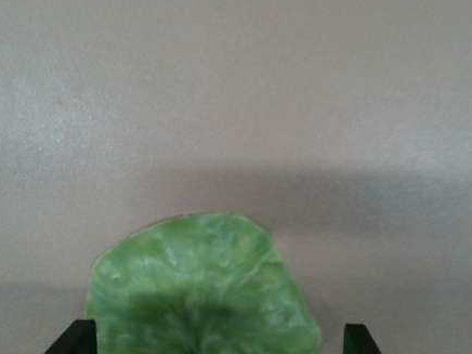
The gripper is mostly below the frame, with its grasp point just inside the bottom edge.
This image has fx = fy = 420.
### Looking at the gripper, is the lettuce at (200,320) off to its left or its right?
Left.

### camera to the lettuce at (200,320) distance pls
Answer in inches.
7.8in.

